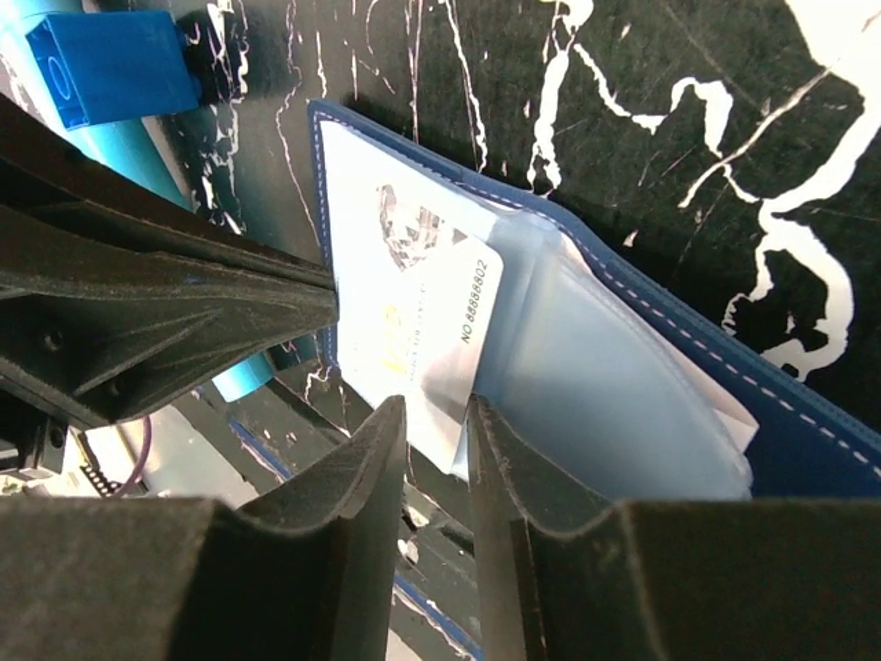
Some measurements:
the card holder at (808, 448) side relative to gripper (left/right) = Right.
